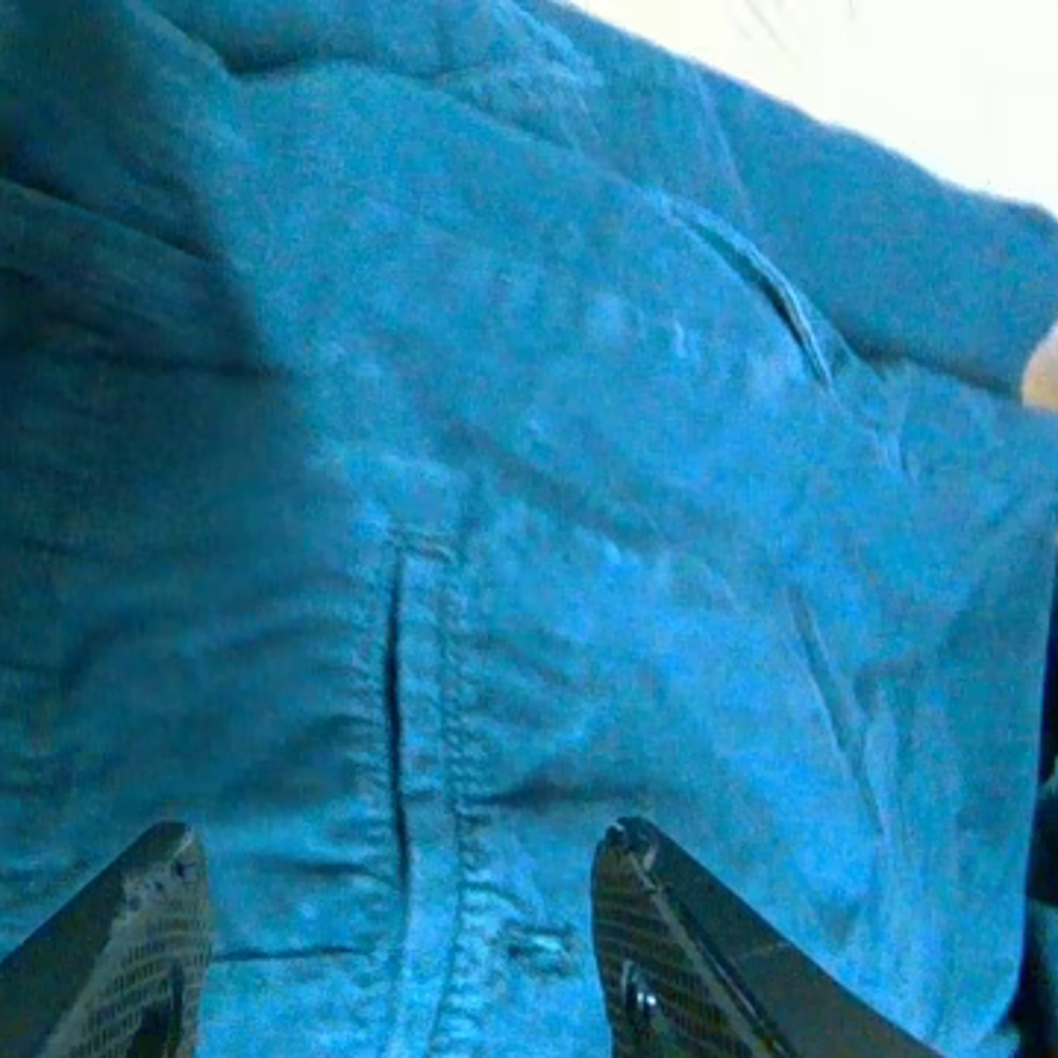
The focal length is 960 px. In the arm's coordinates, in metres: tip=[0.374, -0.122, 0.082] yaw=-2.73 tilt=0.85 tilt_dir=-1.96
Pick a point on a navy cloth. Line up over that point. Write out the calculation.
Navy cloth: pixel (342, 454)
Where the gripper would land: (64, 760)
Offset right in the picture ≈ 0.049 m
Offset up in the picture ≈ 0.058 m
Picture right, in the arm's axes = (cos(yaw), sin(yaw)) = (cos(-2.73), sin(-2.73)) = (-0.916, -0.400)
Picture up, in the arm's axes = (-sin(yaw), cos(yaw)) = (0.400, -0.916)
Move = offset right × picture right + offset up × picture up = 0.049 × (-0.916, -0.400) + 0.058 × (0.400, -0.916) = (-0.022, -0.073) m
New position = tip + move = (0.374, -0.122) + (-0.022, -0.073) = (0.352, -0.195) m
Length of the move = √((-0.022)² + (-0.073)²) = 0.076 m
Already lined up (within 0.02 m)? 0.076 ≥ 0.02, so no
